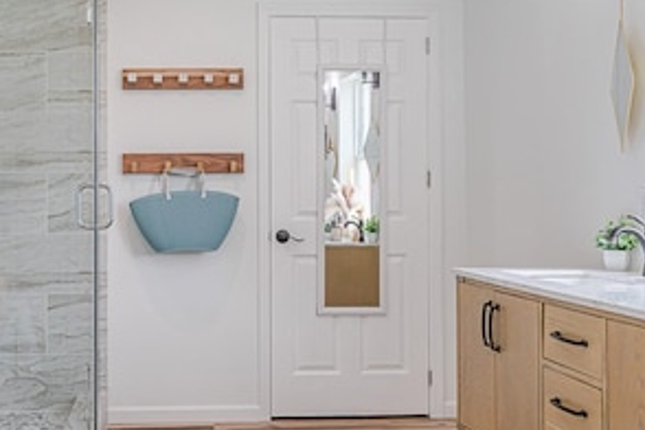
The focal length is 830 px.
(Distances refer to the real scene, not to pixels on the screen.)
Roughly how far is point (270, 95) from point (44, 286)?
1.53 m

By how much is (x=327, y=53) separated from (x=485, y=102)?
81 centimetres

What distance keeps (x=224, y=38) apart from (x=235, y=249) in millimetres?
1081

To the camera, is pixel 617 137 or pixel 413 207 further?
pixel 413 207

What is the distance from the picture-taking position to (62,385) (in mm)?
3521

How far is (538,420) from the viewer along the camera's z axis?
2.55 m

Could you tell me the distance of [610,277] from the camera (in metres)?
2.85

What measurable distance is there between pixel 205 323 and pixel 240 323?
181 millimetres

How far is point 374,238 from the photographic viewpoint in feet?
14.5

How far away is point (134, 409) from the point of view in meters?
4.14

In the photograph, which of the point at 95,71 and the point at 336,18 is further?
the point at 336,18

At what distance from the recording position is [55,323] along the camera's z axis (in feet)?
11.5

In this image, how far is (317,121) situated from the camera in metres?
4.33

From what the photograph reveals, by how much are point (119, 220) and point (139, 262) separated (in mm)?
235

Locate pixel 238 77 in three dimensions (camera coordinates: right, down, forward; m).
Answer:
(-0.43, -0.69, 4.17)

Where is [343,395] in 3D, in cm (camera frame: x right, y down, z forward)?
(9, 94, 442)

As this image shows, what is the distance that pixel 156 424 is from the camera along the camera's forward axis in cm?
415

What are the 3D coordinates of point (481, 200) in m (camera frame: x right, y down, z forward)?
(0.76, -0.07, 4.32)

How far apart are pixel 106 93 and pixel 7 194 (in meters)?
0.89

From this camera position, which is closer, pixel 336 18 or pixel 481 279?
pixel 481 279

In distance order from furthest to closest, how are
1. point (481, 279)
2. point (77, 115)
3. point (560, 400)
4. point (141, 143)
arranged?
point (141, 143) → point (77, 115) → point (481, 279) → point (560, 400)

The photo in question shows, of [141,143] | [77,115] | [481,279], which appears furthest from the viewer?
[141,143]

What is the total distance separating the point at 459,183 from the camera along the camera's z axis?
4516mm
